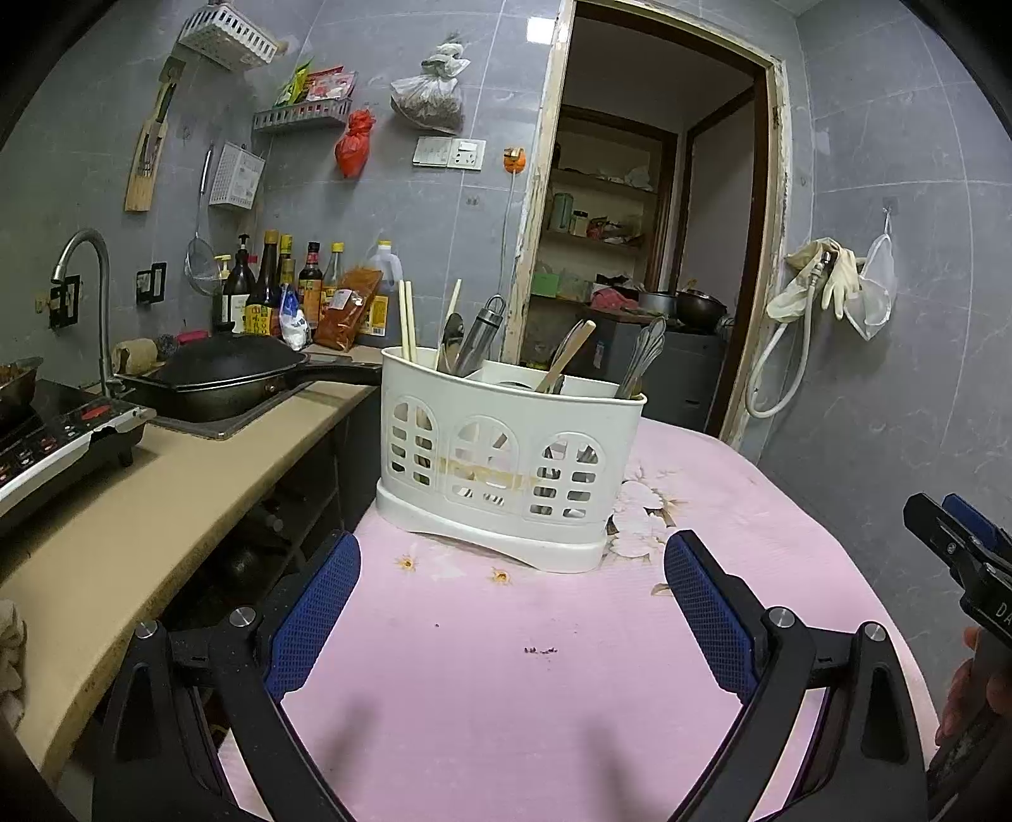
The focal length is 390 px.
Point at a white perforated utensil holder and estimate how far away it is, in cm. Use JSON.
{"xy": [518, 472], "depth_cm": 24.6}
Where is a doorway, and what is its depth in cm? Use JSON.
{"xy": [658, 155], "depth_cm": 179.5}
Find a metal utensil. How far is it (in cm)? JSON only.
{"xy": [451, 341], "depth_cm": 24.3}
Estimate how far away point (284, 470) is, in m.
0.341
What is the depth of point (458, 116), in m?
0.710
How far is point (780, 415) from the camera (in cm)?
98.0
